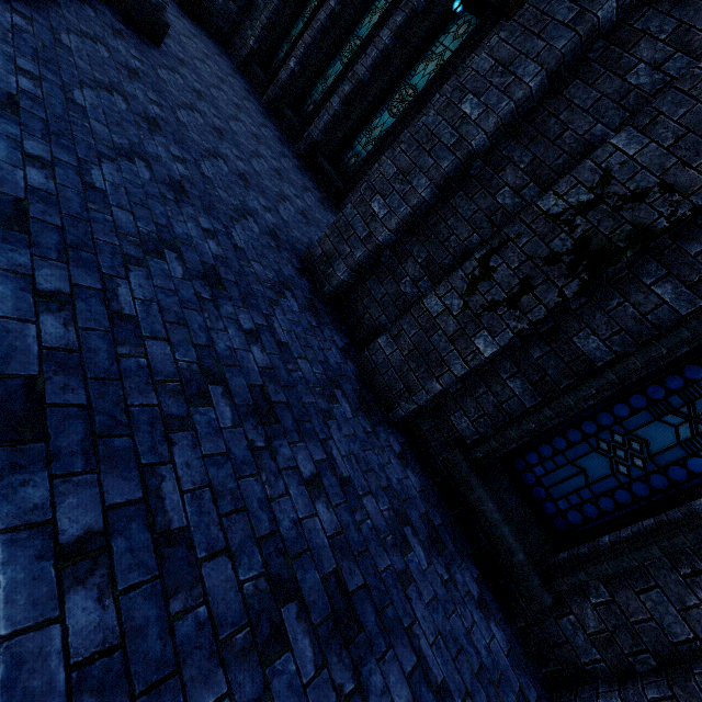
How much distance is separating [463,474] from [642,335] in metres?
2.09

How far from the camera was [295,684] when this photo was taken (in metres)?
1.78

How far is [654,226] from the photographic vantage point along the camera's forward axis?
2.98 m

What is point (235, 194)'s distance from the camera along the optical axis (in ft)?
17.2

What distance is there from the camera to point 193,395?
2.44 m

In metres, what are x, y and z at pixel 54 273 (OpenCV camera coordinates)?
(-1.91, -0.50, 2.26)

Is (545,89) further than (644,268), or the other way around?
(545,89)

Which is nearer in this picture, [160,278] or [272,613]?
[272,613]

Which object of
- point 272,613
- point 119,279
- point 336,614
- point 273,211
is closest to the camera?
point 272,613

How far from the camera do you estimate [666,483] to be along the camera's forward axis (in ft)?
10.8

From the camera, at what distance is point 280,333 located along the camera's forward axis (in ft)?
12.2

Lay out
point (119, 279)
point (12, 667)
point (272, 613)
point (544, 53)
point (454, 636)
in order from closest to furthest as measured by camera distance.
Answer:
point (12, 667), point (272, 613), point (119, 279), point (454, 636), point (544, 53)

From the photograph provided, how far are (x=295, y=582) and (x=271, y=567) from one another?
0.62 feet

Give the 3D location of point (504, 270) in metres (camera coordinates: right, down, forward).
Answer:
(1.59, -0.84, 3.65)

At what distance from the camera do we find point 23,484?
152 cm

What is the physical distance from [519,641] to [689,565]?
1.62 meters

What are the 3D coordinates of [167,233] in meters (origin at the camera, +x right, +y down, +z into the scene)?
(-1.79, -1.15, 3.41)

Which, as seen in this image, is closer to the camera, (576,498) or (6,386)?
(6,386)

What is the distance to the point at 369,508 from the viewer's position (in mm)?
3012

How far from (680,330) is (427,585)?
2921 mm

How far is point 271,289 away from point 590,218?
335 centimetres

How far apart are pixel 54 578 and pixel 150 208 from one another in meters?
3.20

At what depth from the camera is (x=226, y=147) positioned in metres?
6.34
